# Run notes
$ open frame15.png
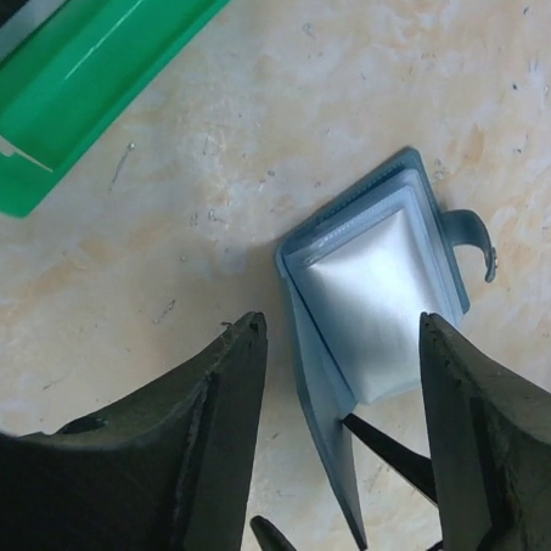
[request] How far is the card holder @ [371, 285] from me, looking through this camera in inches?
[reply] 9.2in
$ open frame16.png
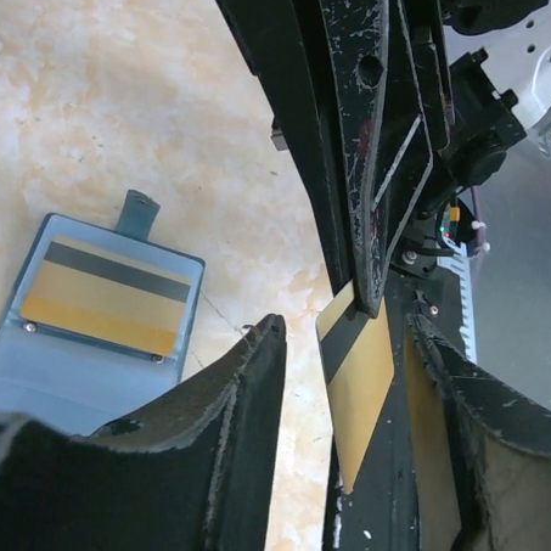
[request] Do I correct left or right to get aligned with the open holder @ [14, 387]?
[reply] left
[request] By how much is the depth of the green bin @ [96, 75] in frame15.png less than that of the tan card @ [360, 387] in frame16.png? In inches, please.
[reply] 1.8in
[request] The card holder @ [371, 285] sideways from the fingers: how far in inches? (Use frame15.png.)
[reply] right 0.5in
